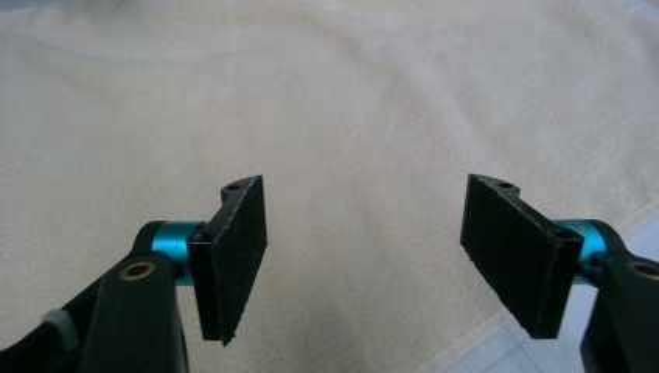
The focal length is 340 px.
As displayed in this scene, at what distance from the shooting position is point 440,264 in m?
0.154

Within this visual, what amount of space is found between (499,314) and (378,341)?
0.174ft

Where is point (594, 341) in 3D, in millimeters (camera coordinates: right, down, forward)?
(51, 30, 65)

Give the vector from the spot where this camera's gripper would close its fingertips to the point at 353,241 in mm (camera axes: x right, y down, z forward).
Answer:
(3, 20, 48)

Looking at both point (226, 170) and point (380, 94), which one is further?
point (380, 94)

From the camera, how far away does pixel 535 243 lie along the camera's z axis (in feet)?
0.239

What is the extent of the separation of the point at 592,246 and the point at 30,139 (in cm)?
27.0

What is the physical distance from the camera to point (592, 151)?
0.185 metres

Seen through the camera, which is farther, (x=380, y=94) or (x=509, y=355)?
(x=380, y=94)

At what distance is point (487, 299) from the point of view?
14.6 cm

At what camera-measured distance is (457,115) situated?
0.201 m

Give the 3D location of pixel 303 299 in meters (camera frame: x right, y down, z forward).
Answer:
(-0.011, 0.049, 0.147)

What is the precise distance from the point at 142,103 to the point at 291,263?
0.477 feet

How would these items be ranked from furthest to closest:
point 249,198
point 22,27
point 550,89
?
point 22,27, point 550,89, point 249,198

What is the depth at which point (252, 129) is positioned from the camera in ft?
0.652

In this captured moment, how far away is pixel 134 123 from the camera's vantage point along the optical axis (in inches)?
8.02

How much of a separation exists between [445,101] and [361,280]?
0.405 feet

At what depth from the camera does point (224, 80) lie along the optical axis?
0.222m

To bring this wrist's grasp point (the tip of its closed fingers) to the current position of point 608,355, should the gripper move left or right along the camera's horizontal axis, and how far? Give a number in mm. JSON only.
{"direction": "right", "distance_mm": 42}

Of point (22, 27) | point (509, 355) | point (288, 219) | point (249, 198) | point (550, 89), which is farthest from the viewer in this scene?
point (22, 27)

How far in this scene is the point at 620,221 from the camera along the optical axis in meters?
0.163

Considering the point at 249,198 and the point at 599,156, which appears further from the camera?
the point at 599,156

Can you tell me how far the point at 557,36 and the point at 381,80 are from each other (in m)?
0.135

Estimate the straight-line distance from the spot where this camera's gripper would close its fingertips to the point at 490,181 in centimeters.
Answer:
4.1

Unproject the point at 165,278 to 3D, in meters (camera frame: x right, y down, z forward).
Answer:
(-0.030, 0.017, 0.062)

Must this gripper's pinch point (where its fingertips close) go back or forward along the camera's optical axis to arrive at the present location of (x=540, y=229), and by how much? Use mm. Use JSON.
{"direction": "back", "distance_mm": 41}
